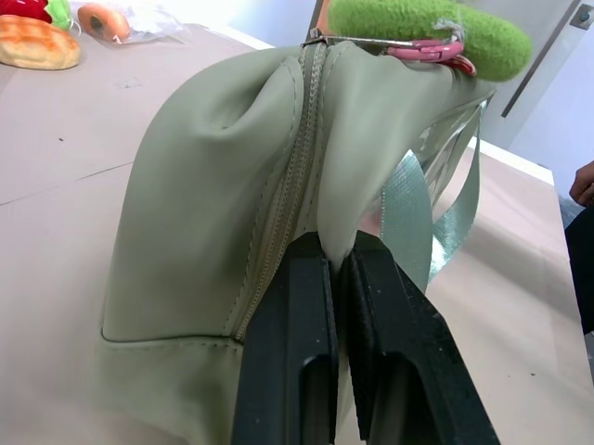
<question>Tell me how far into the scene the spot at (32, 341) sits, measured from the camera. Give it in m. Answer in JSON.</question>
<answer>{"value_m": 0.171}</answer>
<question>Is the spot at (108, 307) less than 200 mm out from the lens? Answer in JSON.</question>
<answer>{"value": true}</answer>
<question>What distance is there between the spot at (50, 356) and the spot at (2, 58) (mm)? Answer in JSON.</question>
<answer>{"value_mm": 363}</answer>
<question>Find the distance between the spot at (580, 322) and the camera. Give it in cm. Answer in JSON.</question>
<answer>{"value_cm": 31.3}</answer>
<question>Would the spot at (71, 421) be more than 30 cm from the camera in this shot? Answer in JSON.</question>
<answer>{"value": false}</answer>
